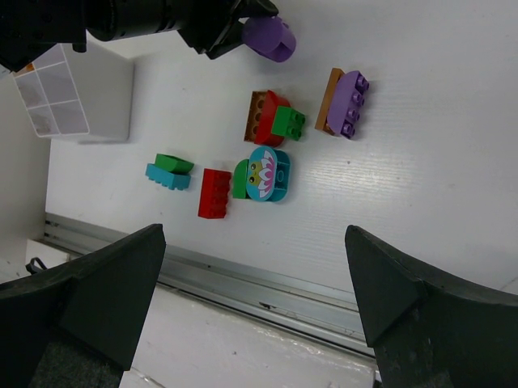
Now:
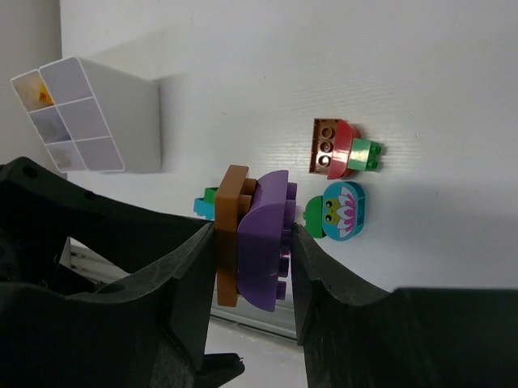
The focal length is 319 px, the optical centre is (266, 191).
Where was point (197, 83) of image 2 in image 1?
[165, 62]
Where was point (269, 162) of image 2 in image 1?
[215, 133]
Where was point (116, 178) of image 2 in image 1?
[90, 148]
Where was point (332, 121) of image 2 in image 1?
[266, 93]
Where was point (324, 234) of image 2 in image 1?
[247, 195]
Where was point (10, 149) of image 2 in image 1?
[0, 116]
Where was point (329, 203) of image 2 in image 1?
[254, 165]
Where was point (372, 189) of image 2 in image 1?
[297, 159]
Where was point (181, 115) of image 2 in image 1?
[149, 90]
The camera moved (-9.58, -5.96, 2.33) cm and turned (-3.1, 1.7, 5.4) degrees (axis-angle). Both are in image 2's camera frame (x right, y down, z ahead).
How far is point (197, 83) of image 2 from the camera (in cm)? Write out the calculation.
Match in image 1: (165, 62)
Lens distortion: small
Without the rotation = (165, 62) rotated by (3.1, -1.7, -5.4) degrees = (139, 51)
Parallax in x = 139 − 197 = -58 px
Pixels from centre = 139 − 266 = -127 px
Depth = (focal length × move right − pixels from centre × move ahead) ÷ parallax = (319 × (-9.58) − (-127) × 2.33) ÷ (-58) = (-3056.02 − (-295.91)) ÷ (-58) = -2760.11 ÷ (-58) = 47.6 cm
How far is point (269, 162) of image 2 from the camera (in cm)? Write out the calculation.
Match in image 1: (215, 133)
Lens distortion: small
Without the rotation = (215, 133) rotated by (3.1, -1.7, -5.4) degrees = (198, 120)
Parallax in x = 198 − 269 = -71 px
Pixels from centre = 198 − 266 = -68 px
Depth = (focal length × move right − pixels from centre × move ahead) ÷ parallax = (319 × (-9.58) − (-68) × 2.33) ÷ (-71) = (-3056.02 − (-158.44)) ÷ (-71) = -2897.58 ÷ (-71) = 40.8 cm
